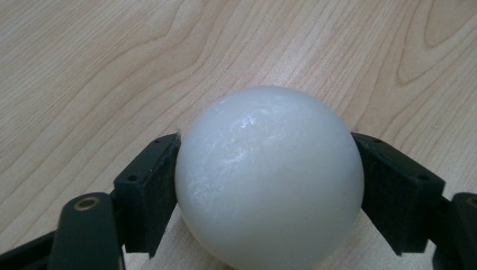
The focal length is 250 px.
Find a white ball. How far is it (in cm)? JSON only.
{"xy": [270, 182], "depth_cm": 7.0}
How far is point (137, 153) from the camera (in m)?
0.117
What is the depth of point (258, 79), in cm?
12.5
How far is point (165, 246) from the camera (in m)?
0.106
